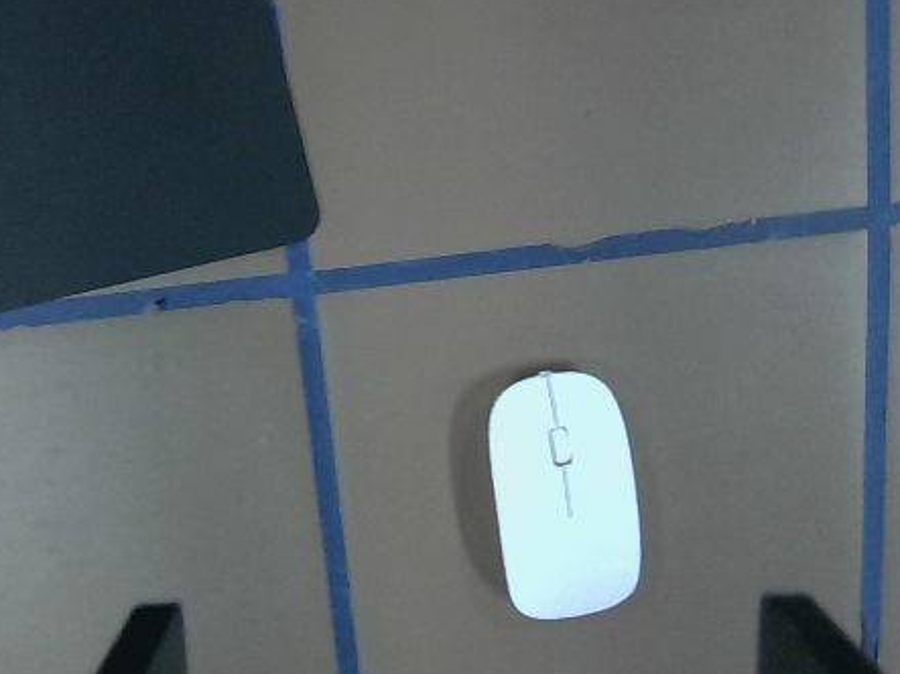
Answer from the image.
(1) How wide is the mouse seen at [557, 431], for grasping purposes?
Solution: 57 mm.
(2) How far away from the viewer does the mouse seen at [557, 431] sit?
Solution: 381 mm.
